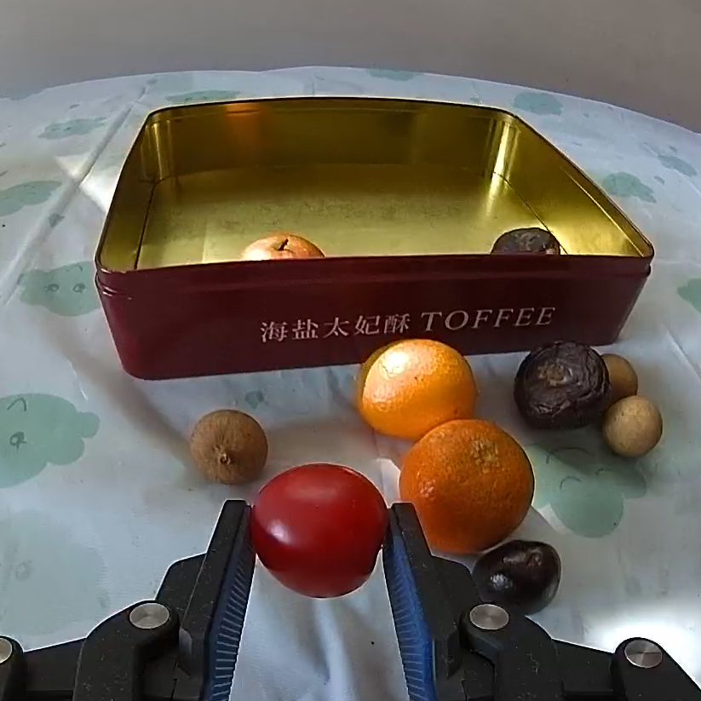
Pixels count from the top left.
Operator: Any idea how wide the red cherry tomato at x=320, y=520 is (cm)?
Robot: ~2.9 centimeters.
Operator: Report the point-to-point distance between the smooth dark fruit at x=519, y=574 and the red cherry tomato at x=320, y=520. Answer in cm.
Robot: ~6.8 centimeters.
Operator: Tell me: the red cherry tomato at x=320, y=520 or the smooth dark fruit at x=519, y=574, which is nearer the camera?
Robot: The red cherry tomato.
